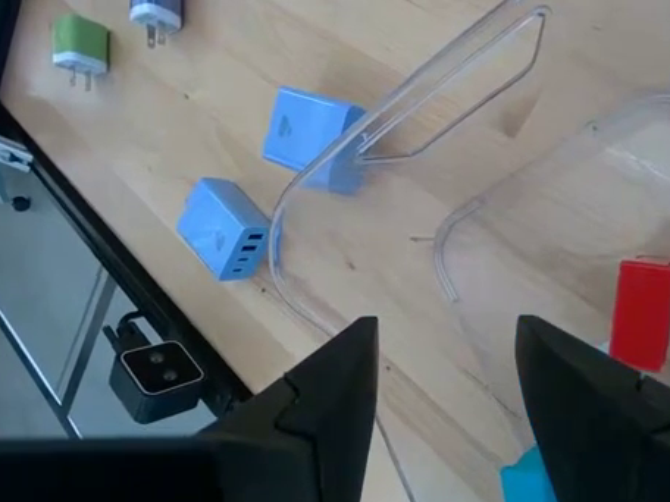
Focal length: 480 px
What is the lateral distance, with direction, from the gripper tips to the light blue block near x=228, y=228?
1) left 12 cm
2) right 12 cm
1

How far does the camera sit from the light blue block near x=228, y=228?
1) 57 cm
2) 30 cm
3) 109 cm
2

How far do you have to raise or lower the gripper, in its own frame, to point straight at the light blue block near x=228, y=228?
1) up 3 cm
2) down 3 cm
2

